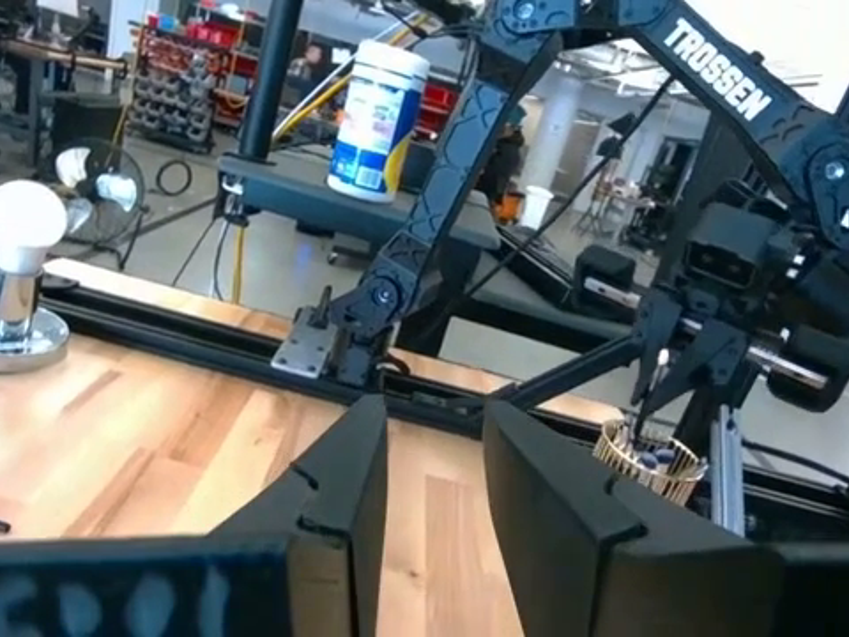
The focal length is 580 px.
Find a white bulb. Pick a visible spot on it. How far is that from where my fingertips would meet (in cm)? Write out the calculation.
Where the fingertips would meet: at (443, 423), depth ≈ 11.0 cm
White bulb: at (25, 213), depth ≈ 45.6 cm
Ahead = object depth - fingertip depth = 45.6 - 11.0 = 34.6 cm
Right of the fingertips ≈ -30.3 cm
Down from the fingertips ≈ -10.8 cm
Distance = sqrt(ahead^2 + right^2 + down^2) = sqrt(34.6^2 + (-30.3)^2 + (-10.8)^2) = 47.2 cm
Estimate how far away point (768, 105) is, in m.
0.41
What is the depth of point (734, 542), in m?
0.06
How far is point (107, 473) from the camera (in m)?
0.41
